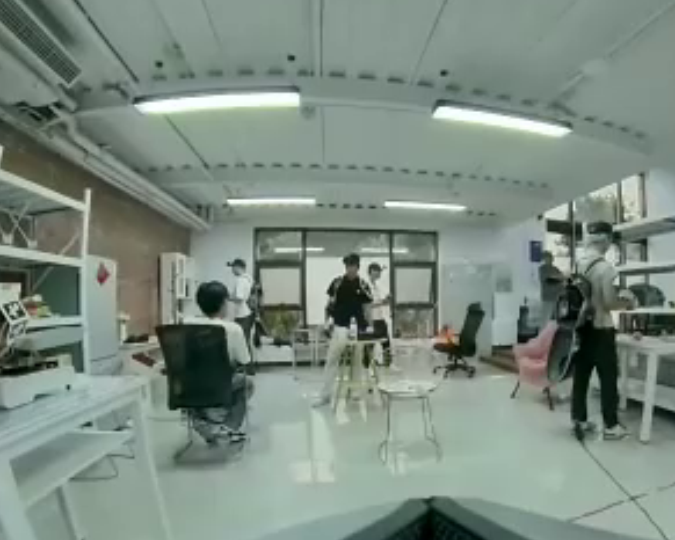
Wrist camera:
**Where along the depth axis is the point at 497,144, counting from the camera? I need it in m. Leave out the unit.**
3.436

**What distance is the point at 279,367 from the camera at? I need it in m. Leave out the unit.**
5.378

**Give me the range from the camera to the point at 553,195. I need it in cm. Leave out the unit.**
439.6

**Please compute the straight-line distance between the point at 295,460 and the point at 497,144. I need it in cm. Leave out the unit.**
353.4

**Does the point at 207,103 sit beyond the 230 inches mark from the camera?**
No

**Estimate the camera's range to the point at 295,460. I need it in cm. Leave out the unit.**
209.6

